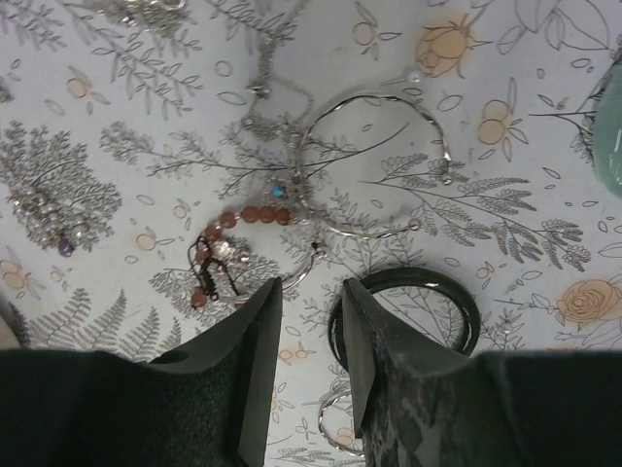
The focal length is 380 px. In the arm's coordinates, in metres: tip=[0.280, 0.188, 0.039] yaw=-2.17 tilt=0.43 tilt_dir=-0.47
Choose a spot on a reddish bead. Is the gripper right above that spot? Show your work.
Reddish bead: at (249, 213)
Where the gripper would land: (316, 252)
Offset right in the image ≈ -0.030 m
Offset up in the image ≈ 0.019 m
Image right, in the arm's axes = (cos(yaw), sin(yaw)) = (cos(-2.17), sin(-2.17)) = (-0.564, -0.826)
Image up, in the arm's axes = (-sin(yaw), cos(yaw)) = (0.826, -0.564)
Move = offset right × image right + offset up × image up = -0.030 × (-0.564, -0.826) + 0.019 × (0.826, -0.564) = (0.033, 0.014) m
Goal = tip + move = (0.280, 0.188) + (0.033, 0.014) = (0.313, 0.202) m
Distance to move = √(0.033² + 0.014²) = 0.036 m
Lined up (within 0.02 m)? 0.036 ≥ 0.02, so no
